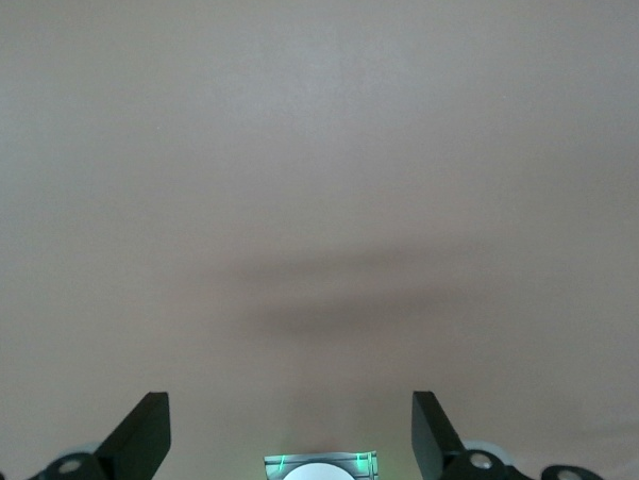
Operator: At what distance from the camera does the point at (56, 394) appear?
Options: 0.398 m | 1.183 m | 0.687 m
Robot: 0.687 m
Operator: what depth is the point at (278, 226) at
Options: 0.609 m | 0.366 m | 0.221 m
Robot: 0.609 m
Operator: Report the depth value at the point at (508, 68).
Options: 0.954 m | 0.316 m | 1.658 m | 0.550 m
Robot: 0.550 m
Operator: Determine whether the point at (426, 144) is positioned at a distance of less than 0.28 m from the camera.
Options: Yes | No
Robot: No
Operator: What's the depth to the point at (382, 357)?
Options: 0.650 m | 0.321 m | 0.158 m | 0.078 m
Robot: 0.650 m
Operator: What's the camera depth reading for the point at (342, 130)?
Options: 1.554 m | 0.575 m | 0.945 m | 2.554 m
Robot: 0.575 m
